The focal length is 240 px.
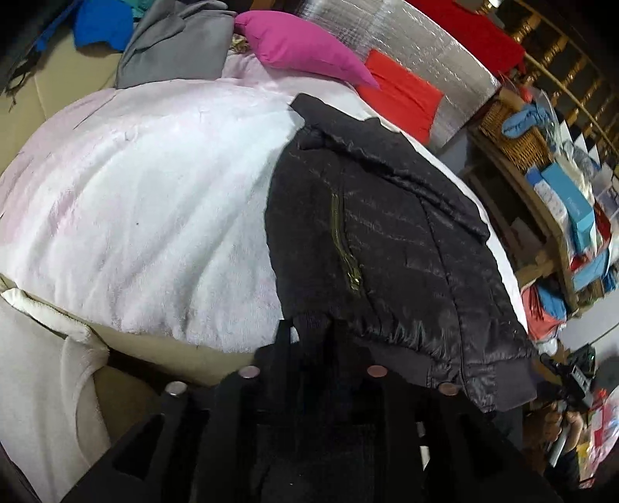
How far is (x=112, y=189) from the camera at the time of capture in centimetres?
16.4

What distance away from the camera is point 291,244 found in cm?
17.3

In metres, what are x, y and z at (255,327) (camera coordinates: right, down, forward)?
(-0.042, 0.047, 0.176)

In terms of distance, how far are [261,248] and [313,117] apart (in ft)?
0.784

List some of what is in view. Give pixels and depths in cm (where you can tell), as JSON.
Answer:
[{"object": "silver foil mat", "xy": [425, 50]}, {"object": "magenta pillow", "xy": [302, 46]}, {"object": "red cushion", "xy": [402, 96], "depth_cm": 75.7}, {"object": "black quilted jacket", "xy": [387, 240], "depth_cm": 25.3}, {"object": "brass pocket zip", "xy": [342, 247], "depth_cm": 21.0}]

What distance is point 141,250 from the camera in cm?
15.8

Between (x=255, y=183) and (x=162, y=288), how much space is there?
0.493 feet

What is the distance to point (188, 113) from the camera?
269 mm

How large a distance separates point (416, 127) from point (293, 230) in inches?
37.61

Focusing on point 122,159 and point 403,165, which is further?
point 403,165

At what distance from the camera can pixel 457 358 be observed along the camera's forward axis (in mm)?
193

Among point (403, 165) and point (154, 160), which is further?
point (403, 165)

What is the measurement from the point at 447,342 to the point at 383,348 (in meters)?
0.078

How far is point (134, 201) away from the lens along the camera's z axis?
0.172 m

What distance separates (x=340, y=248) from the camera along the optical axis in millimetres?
207

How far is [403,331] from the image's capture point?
18.1cm

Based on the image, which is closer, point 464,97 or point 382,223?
point 382,223

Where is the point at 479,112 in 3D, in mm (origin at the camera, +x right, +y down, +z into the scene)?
(854, -772, 778)
